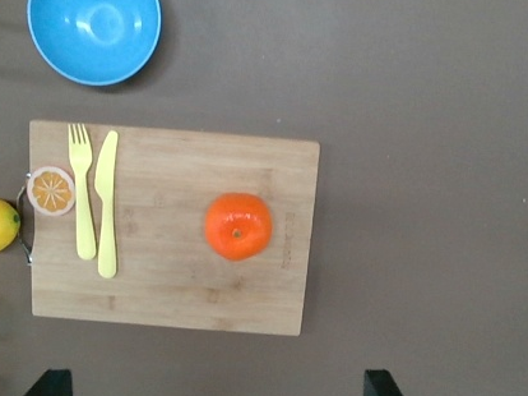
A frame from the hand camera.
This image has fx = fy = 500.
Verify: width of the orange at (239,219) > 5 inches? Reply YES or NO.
NO
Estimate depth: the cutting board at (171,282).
about 59.2 centimetres
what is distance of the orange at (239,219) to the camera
about 51.7 centimetres
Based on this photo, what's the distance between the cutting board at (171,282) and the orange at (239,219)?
about 13.7 centimetres
